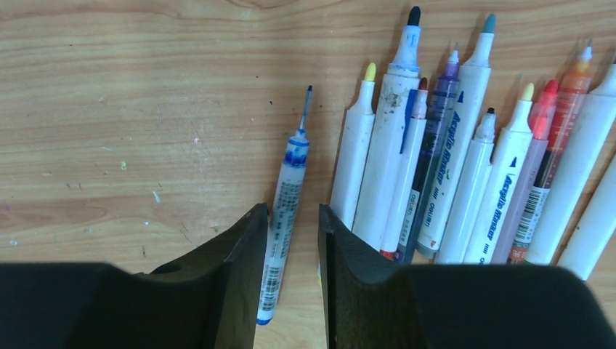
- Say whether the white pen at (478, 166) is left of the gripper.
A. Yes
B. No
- B. No
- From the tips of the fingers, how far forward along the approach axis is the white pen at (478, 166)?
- 0.4 in.
